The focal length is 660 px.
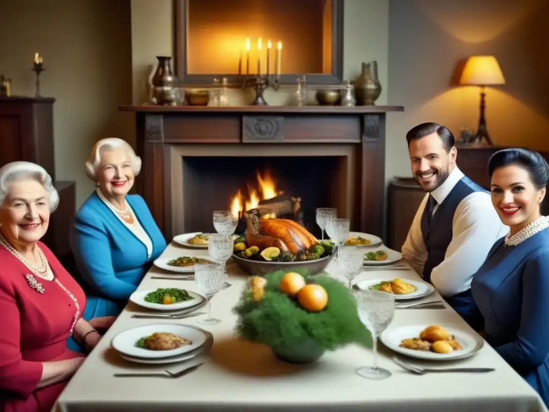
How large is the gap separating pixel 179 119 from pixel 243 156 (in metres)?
0.48

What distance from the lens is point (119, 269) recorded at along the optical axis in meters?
2.60

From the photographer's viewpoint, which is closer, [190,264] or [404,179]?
[190,264]

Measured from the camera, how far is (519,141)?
194 inches

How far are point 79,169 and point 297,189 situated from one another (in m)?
1.56

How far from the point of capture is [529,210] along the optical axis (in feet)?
5.87

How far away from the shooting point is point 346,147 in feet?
14.2

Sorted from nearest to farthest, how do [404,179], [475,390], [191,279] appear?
1. [475,390]
2. [191,279]
3. [404,179]

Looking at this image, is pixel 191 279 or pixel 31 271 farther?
pixel 191 279

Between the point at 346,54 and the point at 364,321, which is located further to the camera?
the point at 346,54

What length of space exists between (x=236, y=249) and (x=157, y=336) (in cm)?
75

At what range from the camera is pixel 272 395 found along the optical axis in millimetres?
1315

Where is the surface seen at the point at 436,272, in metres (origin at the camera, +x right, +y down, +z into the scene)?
(0.55, 0.22, 2.24)

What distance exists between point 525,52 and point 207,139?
2.42m

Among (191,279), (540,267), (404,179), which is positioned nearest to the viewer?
(540,267)

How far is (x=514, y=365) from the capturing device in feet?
5.55

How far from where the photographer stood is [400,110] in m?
4.17

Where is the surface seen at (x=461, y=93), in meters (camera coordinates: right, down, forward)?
(1.36, -0.82, 4.81)

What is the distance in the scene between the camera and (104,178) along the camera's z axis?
2.56 meters

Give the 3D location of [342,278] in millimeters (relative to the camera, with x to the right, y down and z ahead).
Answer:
(230, 245, 2248)

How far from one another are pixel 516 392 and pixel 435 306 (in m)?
0.58

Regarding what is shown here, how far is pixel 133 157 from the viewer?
269cm

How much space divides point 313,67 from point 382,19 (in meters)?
0.54
